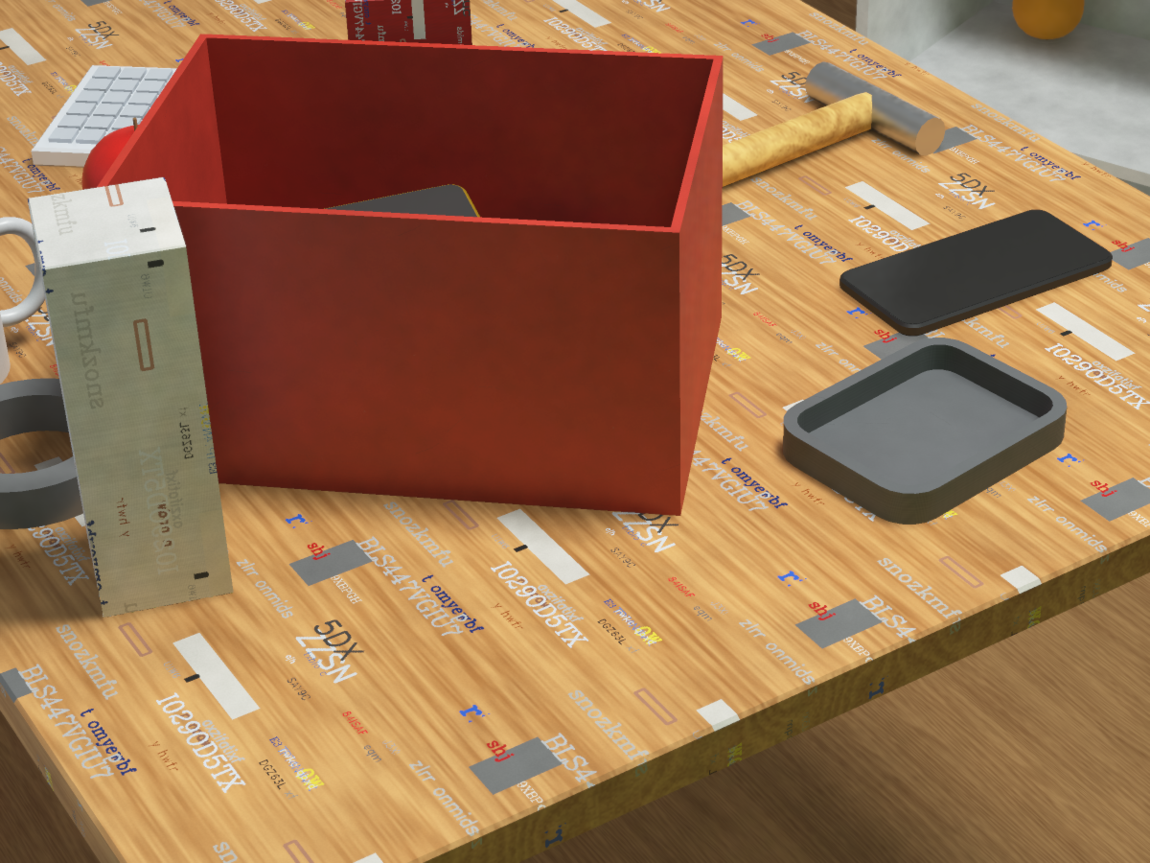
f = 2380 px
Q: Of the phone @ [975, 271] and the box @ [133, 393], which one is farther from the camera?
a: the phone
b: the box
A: a
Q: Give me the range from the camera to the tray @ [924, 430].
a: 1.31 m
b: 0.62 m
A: a
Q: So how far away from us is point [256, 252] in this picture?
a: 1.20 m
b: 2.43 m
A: a
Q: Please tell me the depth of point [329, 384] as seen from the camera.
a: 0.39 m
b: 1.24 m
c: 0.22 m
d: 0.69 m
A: b
